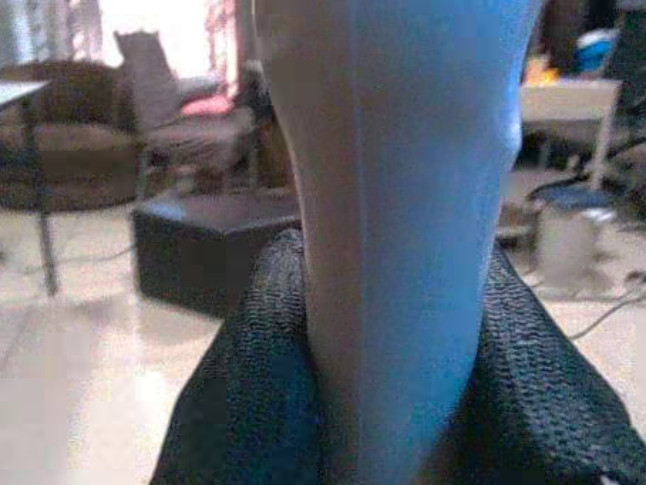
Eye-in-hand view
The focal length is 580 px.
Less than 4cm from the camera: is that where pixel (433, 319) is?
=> no
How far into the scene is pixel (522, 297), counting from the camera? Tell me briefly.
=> Maybe 7.0cm.
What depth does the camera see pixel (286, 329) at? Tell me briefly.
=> The camera is 6.5cm from pixel (286, 329).
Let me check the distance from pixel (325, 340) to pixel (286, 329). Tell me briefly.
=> Roughly 0.5cm.
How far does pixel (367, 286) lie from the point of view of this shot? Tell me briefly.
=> 5.7cm.
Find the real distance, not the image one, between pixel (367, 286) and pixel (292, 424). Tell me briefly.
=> Roughly 1.6cm.
